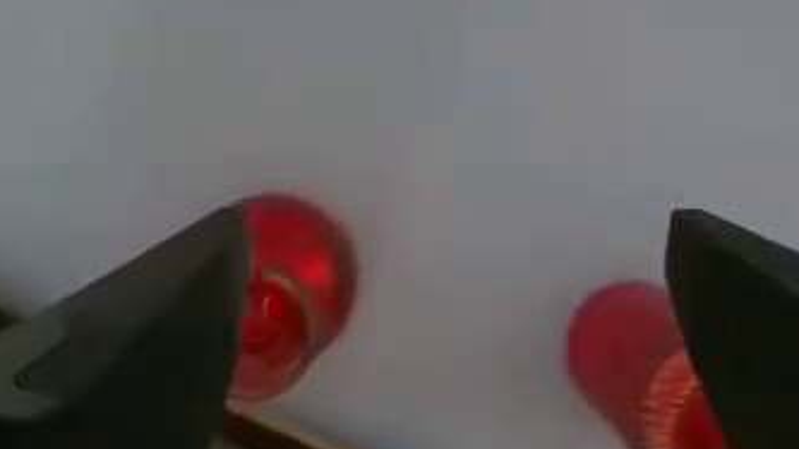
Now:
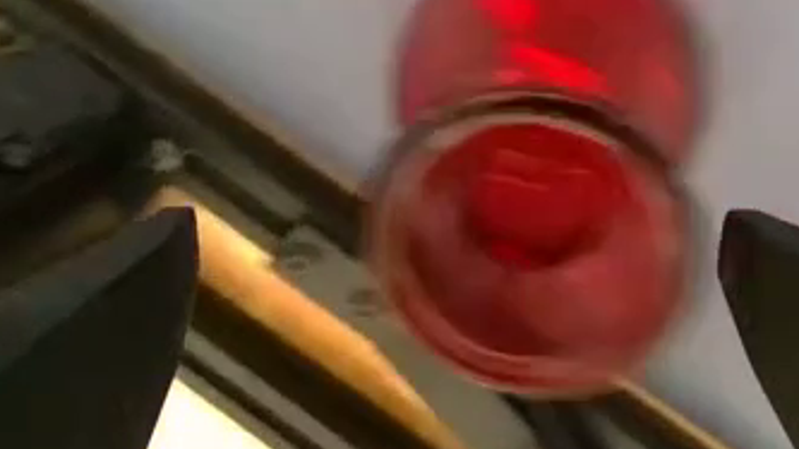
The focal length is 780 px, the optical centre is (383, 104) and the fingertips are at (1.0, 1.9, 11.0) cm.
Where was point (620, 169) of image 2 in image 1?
[298, 315]
